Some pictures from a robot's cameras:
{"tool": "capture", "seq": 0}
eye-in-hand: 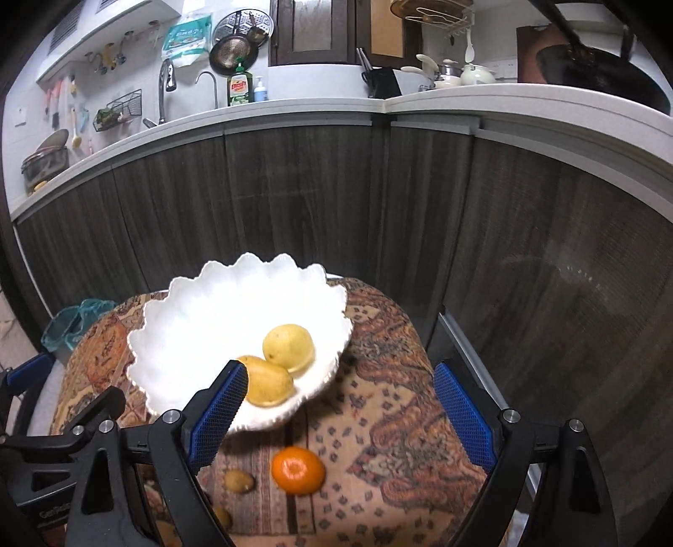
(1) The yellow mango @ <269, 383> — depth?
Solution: 241 mm
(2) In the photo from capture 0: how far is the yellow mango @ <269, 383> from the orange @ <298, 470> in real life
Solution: 93 mm
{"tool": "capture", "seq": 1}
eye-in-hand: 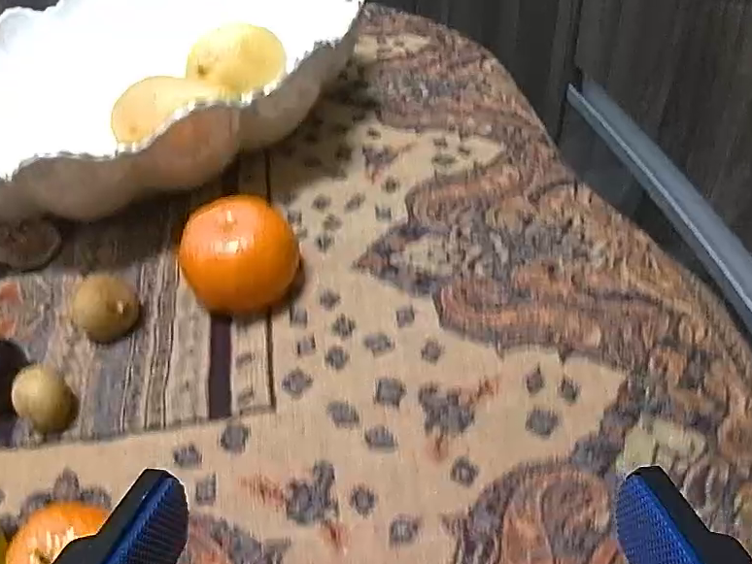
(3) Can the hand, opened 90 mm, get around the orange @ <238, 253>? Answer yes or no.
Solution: yes
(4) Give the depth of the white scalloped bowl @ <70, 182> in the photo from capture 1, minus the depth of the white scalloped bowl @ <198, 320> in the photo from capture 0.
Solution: -133 mm
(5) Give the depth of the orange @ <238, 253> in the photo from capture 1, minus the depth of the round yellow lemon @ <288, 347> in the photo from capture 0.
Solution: -55 mm
